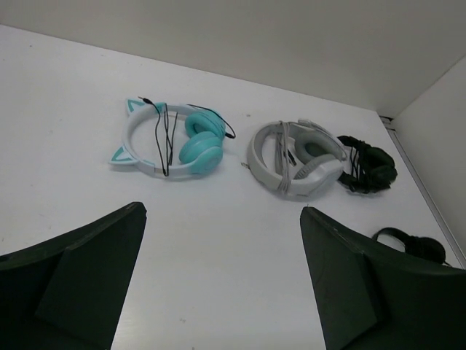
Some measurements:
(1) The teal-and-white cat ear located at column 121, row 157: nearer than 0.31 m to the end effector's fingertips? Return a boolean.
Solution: false
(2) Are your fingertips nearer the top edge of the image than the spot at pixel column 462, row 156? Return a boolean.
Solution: false
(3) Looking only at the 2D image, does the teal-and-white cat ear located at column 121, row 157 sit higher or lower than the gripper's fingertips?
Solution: higher
